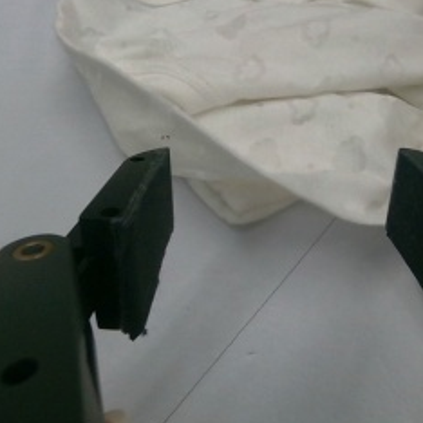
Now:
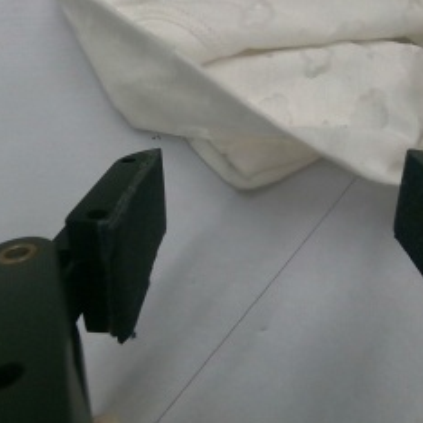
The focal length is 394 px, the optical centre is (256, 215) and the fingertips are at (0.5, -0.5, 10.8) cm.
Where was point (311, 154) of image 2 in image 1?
[293, 196]
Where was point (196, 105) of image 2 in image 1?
[192, 151]
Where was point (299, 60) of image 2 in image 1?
[286, 109]
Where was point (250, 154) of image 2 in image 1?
[241, 193]
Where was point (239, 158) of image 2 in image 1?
[231, 196]
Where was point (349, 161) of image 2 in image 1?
[328, 203]
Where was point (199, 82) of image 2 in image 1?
[194, 132]
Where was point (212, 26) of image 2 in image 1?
[209, 80]
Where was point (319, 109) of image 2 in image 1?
[304, 153]
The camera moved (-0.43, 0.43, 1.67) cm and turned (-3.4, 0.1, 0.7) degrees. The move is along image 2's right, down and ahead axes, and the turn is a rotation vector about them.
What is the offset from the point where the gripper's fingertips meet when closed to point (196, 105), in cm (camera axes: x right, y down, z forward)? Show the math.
In image 1: (192, 151)
Lens distortion: small
Corrected for the turn = (192, 151) rotated by (3.4, -0.1, -0.7) degrees = (190, 128)
Shift in y = 128 - 105 = 23 px
Pixels from centre = 128 - 215 = -87 px
Depth = (focal length * move down - pixels from centre * move ahead) / shift = (394 * 0.43 - (-87) * 1.67) / 23 = (169.42 - (-145.29)) / 23 = 314.71 / 23 = 13.7 cm
Right of the camera = (x - centre x) * depth / focal length = (196 - 256) * 13.7 / 394 = -2.1 cm
Down from the camera = (y - centre y) * depth / focal length = (105 - 215) * 13.7 / 394 = -3.8 cm
From the fingertips = (right, down, depth) - fingertips = (-2.1, -3.8, 13.7) - (0.5, -0.5, 10.8) = (-2.6, -3.3, 2.9) cm
Between the fingers? no
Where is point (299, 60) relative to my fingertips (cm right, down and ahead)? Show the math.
In image 1: (286, 109)
Lens distortion: small
Corrected for the turn = (286, 109) rotated by (3.4, -0.1, -0.7) degrees = (284, 83)
Shift in y = 83 - 60 = 23 px
Pixels from centre = 83 - 215 = -132 px
Depth = (focal length * move down - pixels from centre * move ahead) / shift = (394 * 0.43 - (-132) * 1.67) / 23 = (169.42 - (-220.44)) / 23 = 389.86 / 23 = 17.0 cm
Right of the camera = (x - centre x) * depth / focal length = (299 - 256) * 17.0 / 394 = 1.9 cm
Down from the camera = (y - centre y) * depth / focal length = (60 - 215) * 17.0 / 394 = -6.7 cm
From the fingertips = (right, down, depth) - fingertips = (1.9, -6.7, 17.0) - (0.5, -0.5, 10.8) = (1.4, -6.2, 6.2) cm
Between the fingers? no
